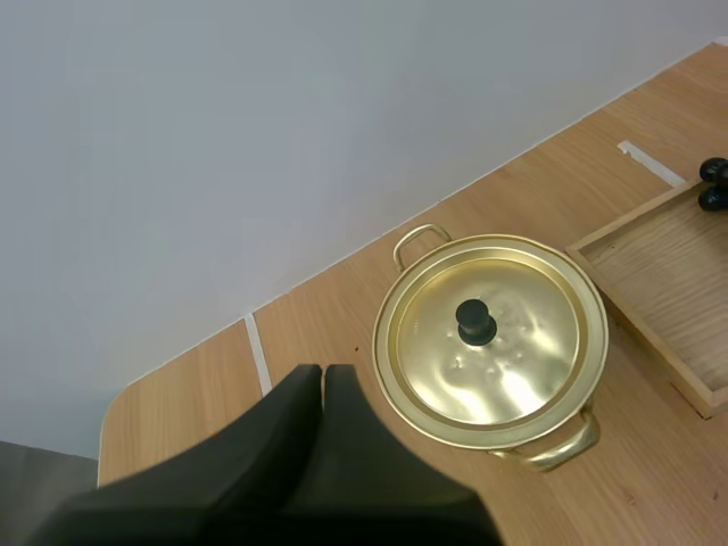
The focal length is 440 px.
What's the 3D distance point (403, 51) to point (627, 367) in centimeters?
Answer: 31.4 cm
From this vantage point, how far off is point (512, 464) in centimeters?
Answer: 33.7 cm
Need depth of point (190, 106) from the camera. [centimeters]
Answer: 34.0 cm
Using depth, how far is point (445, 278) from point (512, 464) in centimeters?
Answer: 15.3 cm
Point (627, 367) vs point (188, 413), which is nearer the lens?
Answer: point (627, 367)
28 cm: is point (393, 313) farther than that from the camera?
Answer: yes
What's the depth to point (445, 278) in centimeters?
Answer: 36.7 cm
